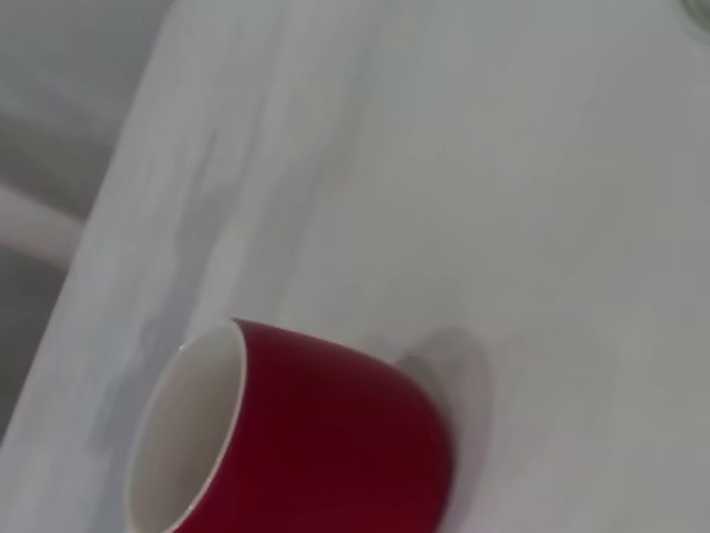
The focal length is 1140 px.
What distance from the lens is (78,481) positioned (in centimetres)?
73.3

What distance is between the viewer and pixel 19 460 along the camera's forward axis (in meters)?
0.854

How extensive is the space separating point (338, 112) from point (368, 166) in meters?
0.067

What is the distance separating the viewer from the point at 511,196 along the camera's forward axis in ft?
1.428

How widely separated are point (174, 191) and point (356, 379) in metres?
0.440

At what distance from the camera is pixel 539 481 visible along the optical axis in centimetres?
35.8

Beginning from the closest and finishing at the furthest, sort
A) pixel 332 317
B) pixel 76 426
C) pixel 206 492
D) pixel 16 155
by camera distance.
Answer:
pixel 206 492
pixel 332 317
pixel 76 426
pixel 16 155

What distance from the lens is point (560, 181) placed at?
41.2 cm

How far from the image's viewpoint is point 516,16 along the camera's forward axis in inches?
19.13

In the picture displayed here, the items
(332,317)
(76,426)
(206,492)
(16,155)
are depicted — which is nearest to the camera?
(206,492)

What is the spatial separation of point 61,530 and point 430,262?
371 millimetres

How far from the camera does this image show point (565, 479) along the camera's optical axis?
34.8 cm

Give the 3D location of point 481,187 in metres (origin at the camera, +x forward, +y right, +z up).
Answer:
(0.457, 0.051, 0.032)

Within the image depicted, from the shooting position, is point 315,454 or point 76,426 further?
point 76,426

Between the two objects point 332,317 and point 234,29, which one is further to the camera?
point 234,29

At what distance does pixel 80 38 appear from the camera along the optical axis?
1.114 meters

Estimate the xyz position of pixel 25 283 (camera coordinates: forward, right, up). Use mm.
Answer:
(1648, -463, -25)

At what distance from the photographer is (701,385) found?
31.6cm

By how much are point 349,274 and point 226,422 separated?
5.95 inches

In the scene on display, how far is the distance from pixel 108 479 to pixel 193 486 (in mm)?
328

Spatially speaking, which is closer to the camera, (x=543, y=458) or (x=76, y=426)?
(x=543, y=458)

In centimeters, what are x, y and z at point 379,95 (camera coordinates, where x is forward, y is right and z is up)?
(57.2, 1.2, 8.6)

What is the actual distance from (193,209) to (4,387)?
1.021 m
